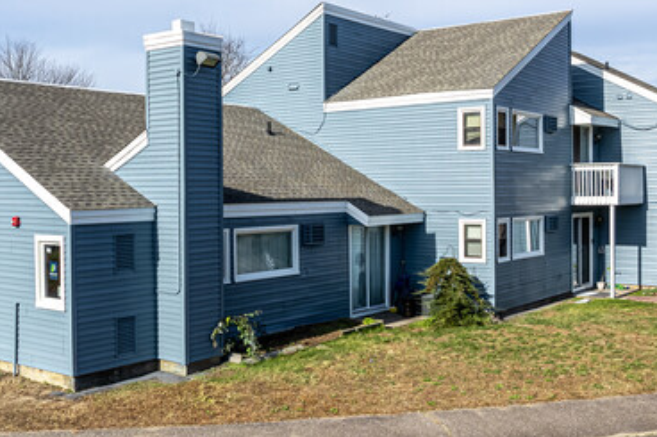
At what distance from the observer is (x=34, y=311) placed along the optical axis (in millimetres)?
13864

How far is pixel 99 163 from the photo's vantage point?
1516 cm

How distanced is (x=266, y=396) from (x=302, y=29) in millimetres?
14204

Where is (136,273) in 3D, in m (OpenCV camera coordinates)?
(-3.58, 1.03, 13.96)

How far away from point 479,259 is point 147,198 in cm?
930

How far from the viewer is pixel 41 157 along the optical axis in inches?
572

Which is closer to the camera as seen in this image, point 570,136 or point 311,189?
point 311,189

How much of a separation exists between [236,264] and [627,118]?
15842 millimetres

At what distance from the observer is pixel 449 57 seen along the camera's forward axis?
22.3 metres

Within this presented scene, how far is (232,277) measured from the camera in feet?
51.3

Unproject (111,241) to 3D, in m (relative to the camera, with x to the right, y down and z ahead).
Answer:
(-3.94, 0.42, 13.59)

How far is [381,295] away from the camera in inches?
798

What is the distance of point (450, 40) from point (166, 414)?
1666 cm

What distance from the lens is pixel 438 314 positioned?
1825 cm

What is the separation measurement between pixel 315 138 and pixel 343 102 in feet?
5.05

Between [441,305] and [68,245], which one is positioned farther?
[441,305]

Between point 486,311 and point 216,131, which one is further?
point 486,311

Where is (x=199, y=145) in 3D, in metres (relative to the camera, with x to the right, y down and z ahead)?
(-2.44, -1.39, 14.01)

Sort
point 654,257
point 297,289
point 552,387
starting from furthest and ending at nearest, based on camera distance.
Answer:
1. point 654,257
2. point 297,289
3. point 552,387

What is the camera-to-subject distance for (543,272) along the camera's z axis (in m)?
21.8

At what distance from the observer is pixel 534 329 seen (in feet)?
58.0

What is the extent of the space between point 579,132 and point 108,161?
1617 cm

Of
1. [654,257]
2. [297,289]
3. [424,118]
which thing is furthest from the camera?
[654,257]
